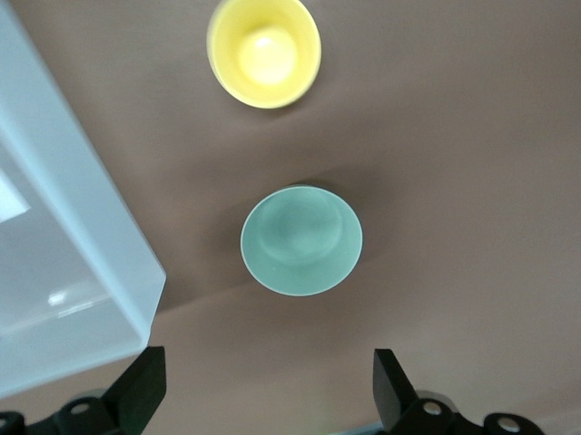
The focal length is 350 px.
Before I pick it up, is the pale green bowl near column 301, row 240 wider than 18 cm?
no
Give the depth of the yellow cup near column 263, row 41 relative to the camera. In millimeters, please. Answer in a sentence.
The yellow cup near column 263, row 41 has a depth from the camera of 291 mm.
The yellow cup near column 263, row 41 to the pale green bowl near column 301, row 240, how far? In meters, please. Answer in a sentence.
The segment joining the yellow cup near column 263, row 41 and the pale green bowl near column 301, row 240 has a length of 0.198 m.
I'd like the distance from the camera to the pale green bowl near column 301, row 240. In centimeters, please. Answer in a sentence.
In this image, the depth of the pale green bowl near column 301, row 240 is roughly 38.4 cm.
